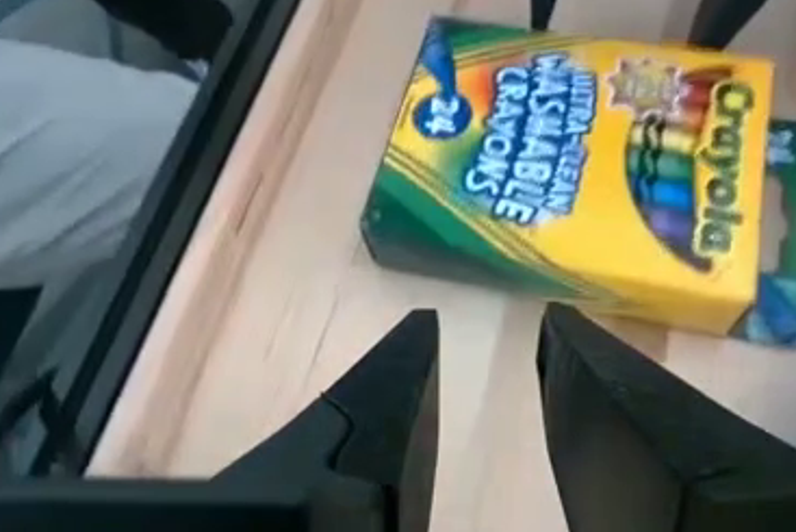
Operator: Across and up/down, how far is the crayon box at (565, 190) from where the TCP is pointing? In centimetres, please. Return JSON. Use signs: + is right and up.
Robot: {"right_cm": 2.5, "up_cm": 0.0}
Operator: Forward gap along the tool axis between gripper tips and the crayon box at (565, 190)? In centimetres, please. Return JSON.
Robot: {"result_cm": 7.3}
